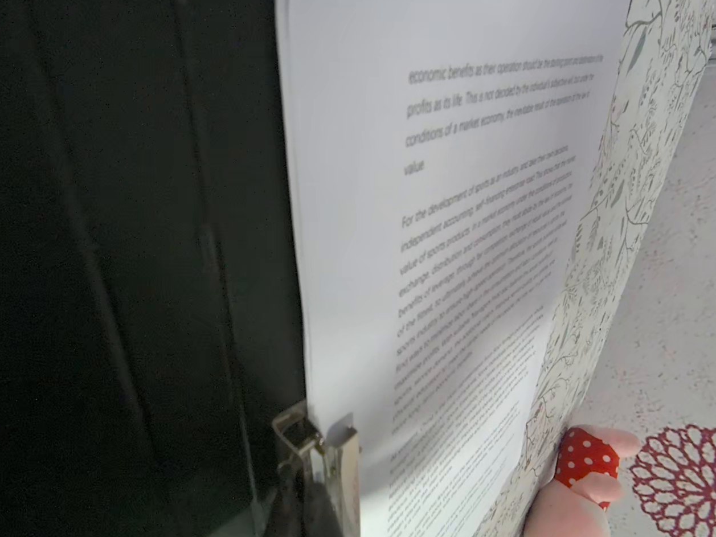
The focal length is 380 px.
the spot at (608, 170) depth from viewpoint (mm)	295
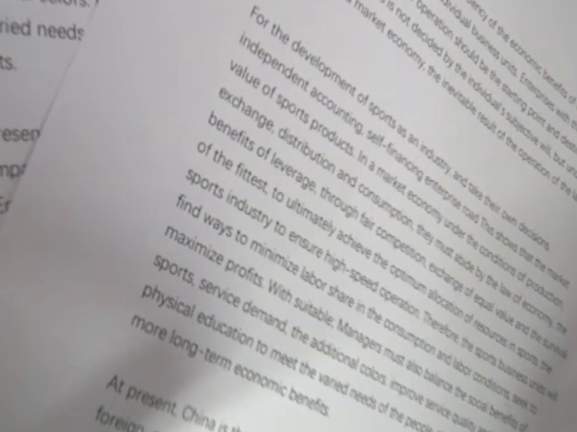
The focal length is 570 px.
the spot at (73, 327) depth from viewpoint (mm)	107
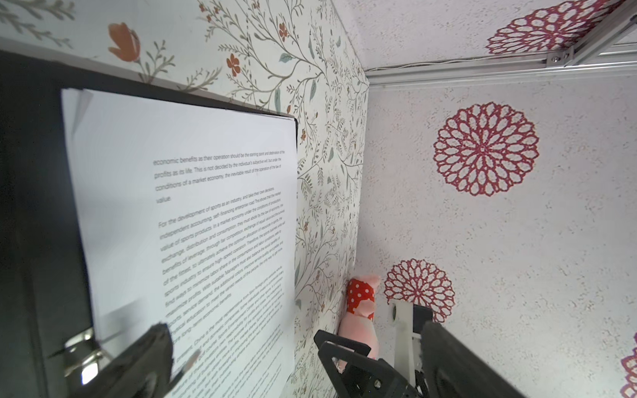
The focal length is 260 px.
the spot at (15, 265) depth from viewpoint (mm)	82
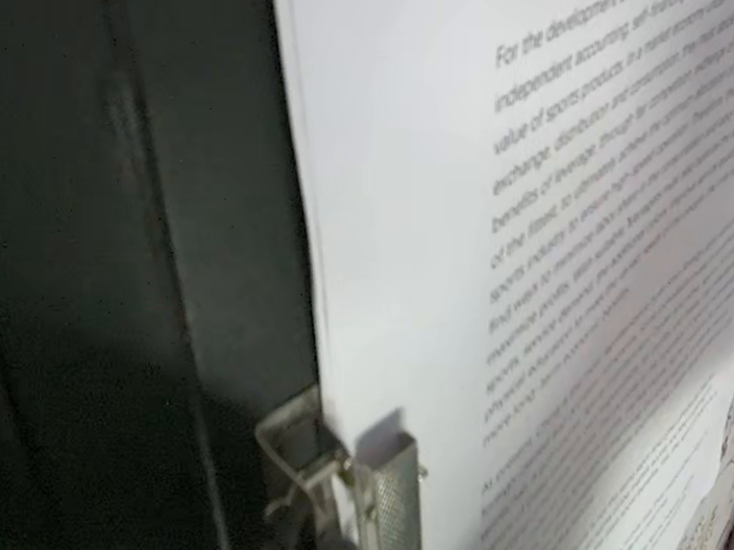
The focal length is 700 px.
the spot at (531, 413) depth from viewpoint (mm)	157
